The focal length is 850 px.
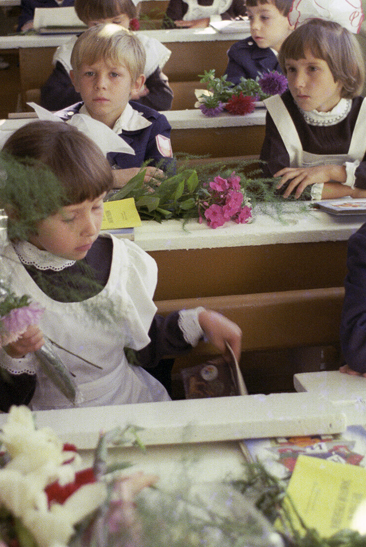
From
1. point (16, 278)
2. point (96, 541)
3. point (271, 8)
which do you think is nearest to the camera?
point (96, 541)

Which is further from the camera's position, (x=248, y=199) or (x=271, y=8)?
(x=271, y=8)

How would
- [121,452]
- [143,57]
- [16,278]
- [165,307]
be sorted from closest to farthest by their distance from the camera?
[121,452] → [16,278] → [165,307] → [143,57]

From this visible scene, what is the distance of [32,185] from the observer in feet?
3.21

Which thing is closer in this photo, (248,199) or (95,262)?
(95,262)

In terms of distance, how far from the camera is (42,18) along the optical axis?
13.3 feet

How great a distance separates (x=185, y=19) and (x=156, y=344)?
11.3 ft

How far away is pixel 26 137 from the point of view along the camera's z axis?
4.66ft

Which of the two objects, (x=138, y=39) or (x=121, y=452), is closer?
(x=121, y=452)

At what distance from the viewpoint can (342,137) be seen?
8.04 feet

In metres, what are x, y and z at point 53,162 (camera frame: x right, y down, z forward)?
(-0.21, -0.18, 1.38)

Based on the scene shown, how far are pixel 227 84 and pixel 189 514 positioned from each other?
2.46m

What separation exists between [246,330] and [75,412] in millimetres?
730

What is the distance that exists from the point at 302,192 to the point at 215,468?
3.99 ft

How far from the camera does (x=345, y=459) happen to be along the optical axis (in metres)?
1.15

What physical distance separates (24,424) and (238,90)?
7.39 feet

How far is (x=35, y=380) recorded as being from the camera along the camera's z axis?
1550 mm

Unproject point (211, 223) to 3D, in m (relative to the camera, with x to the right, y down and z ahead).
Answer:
(0.07, -0.11, 1.93)

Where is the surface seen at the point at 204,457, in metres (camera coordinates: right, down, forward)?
(0.03, 0.24, 1.13)

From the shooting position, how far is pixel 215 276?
2041 mm

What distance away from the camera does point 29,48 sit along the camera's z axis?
380cm

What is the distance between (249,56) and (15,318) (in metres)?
2.58

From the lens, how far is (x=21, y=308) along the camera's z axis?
103 cm
